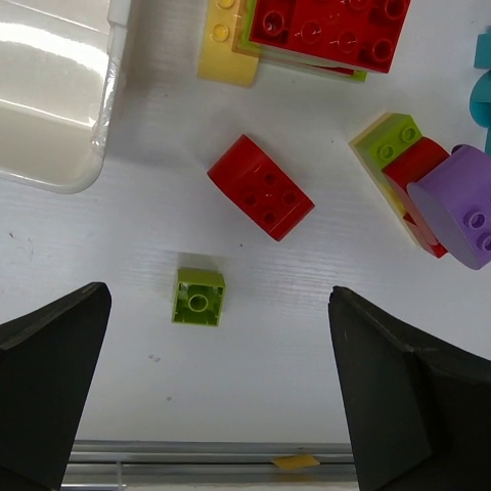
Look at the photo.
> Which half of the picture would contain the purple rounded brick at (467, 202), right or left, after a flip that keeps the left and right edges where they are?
Right.
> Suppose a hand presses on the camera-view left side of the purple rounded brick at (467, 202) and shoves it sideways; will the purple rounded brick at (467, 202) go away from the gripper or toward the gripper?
Away from the gripper.
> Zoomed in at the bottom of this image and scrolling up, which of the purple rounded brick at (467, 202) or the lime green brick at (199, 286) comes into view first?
The lime green brick.
